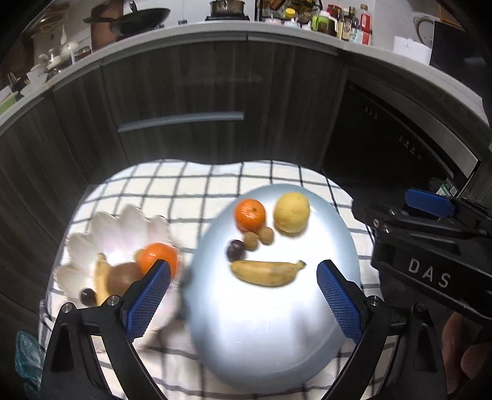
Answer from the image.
Between the brown round fruit at (124, 277) and the white shell-shaped bowl at (114, 222), the more distant from the lens is the white shell-shaped bowl.
The depth of the banana at (266, 272) is 8.6 inches.
Measured from the camera, the closer of the lemon at (291, 216) and the pale blue plate at (271, 332) is the pale blue plate.
Physically, the banana at (266, 272) is about 3.2 inches in length.
